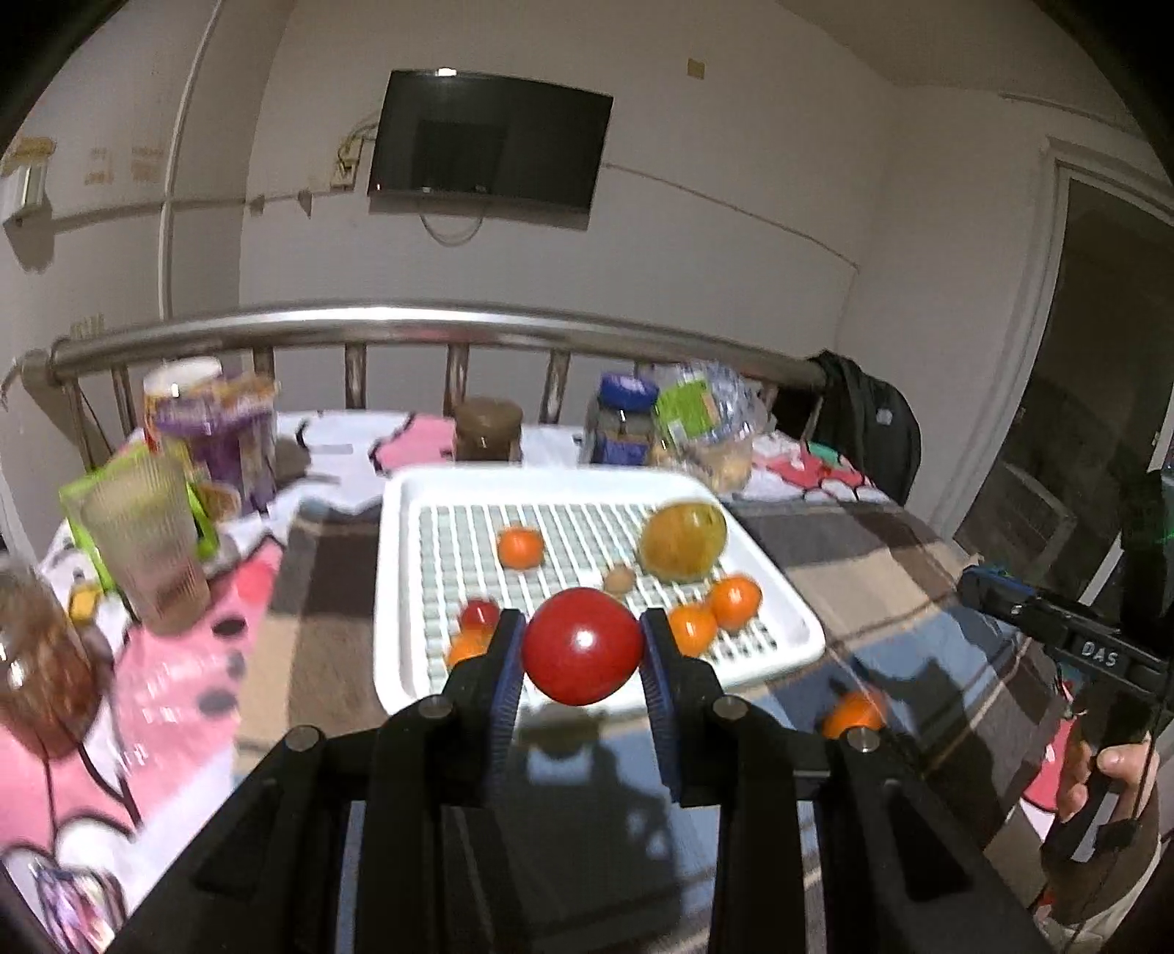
**With two side-by-side cameras at this spot, which would have the smaller pixel offset between views: the red tomato located at [478, 614] or the metal rail located at [303, 326]?**
The metal rail

**Under the convention that brightness falls off with distance from the lens in a depth image, which object shows up more dimly, the red round fruit located at [580, 643] or the metal rail located at [303, 326]?**
The metal rail

**In the picture, if the metal rail located at [303, 326] slid a little to the right, would the sideways gap between the metal rail located at [303, 326] and the brown-lidded jar located at [486, 422] widen?**
No

**If the metal rail located at [303, 326] slides left in the image, does the sideways gap between it and the brown-lidded jar located at [486, 422] get smaller?**
No

**If the gripper always grabs whichever remaining object is closest to the camera, would it grab the red round fruit located at [580, 643] earlier than the red tomato located at [478, 614]?**
Yes

